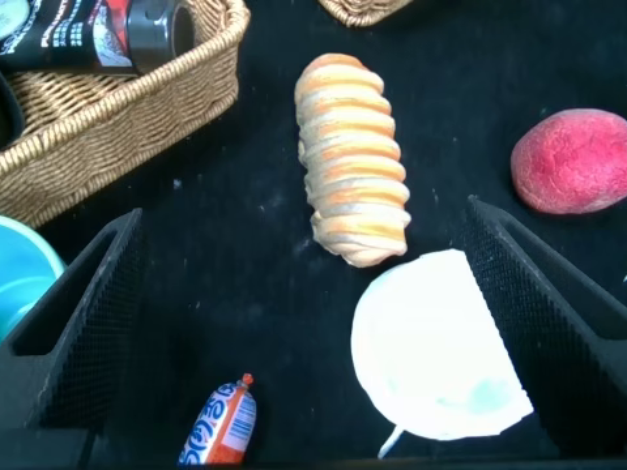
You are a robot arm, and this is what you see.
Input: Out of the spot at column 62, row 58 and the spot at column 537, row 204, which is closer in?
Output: the spot at column 62, row 58
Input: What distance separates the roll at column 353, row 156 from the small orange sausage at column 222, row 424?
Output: 16.1 centimeters
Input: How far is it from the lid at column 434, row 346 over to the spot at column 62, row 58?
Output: 28.8 centimeters
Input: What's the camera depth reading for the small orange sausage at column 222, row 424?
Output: 19.8 centimeters
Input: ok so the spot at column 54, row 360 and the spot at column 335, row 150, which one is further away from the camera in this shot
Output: the spot at column 335, row 150
